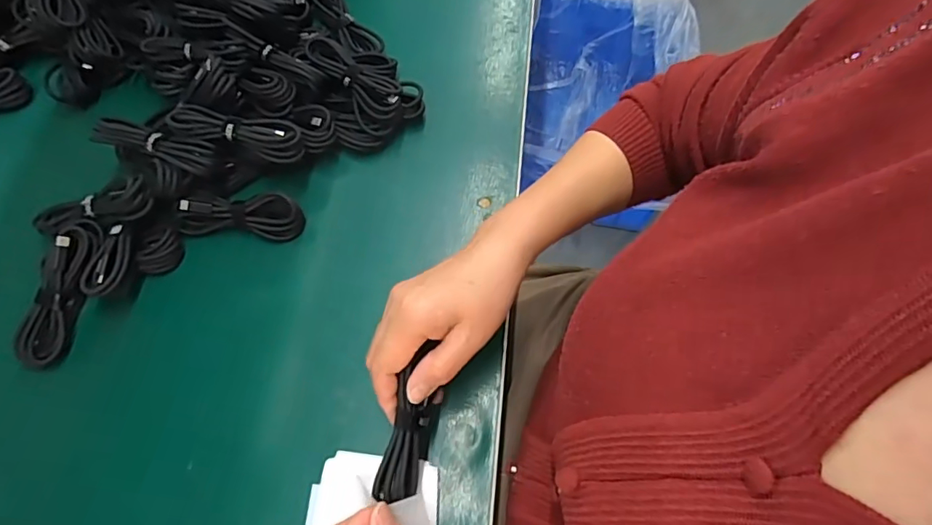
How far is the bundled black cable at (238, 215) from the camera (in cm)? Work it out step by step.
Opposite edges: (175, 217), (305, 217)
Real size ~ 11.1 cm
Apparent size = 305 - 175 = 130 px
Focal length ~ 510 px
Distance from the camera = focal length * real size / apparent size = 510 * 11.1 / 130 = 43.5 cm
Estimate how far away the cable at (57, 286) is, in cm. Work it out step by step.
Opposite edges: (85, 218), (34, 369)
Real size ~ 12.5 cm
Apparent size = sqrt((85 - 34)**2 + (369 - 218)**2) = 159 px
Distance from the camera = focal length * real size / apparent size = 510 * 12.5 / 159 = 40.1 cm
